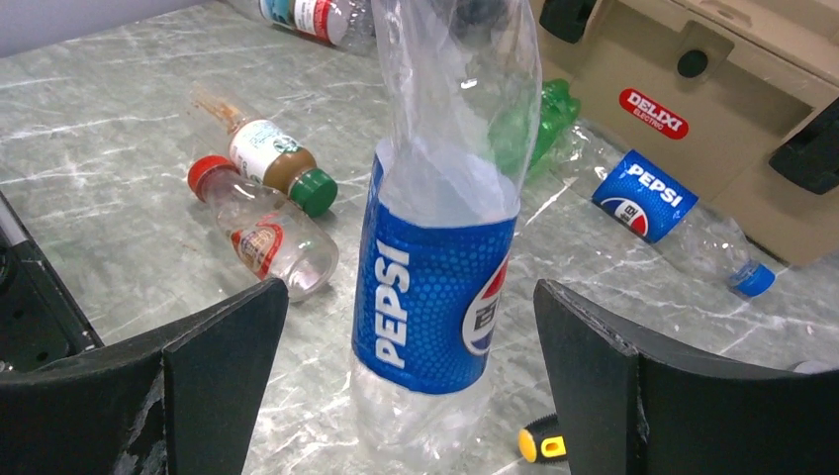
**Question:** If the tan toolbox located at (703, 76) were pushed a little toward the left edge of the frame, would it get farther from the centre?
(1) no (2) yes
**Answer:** 1

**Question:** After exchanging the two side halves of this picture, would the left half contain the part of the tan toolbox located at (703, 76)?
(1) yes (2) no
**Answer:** 1

